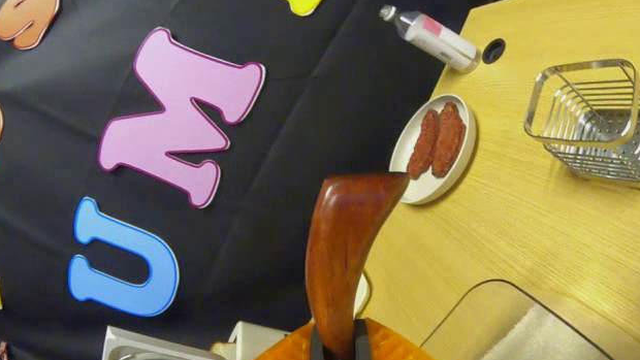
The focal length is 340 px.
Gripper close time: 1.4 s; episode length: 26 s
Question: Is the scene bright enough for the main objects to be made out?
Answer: Yes, the scene is well lit and the main objects are easy to make out.

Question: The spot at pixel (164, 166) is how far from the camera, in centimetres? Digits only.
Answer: 66.9

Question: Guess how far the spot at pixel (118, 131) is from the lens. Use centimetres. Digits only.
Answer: 63.2

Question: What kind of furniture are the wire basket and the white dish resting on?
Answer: Table

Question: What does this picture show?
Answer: A tilted view of a light wooden table with a wire basket, a bottle and a white dish of two brown food-like pieces, beside a black cloth with colorful letters.

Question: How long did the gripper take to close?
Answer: 1.4 s

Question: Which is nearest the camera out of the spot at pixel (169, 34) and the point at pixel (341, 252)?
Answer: point at pixel (341, 252)

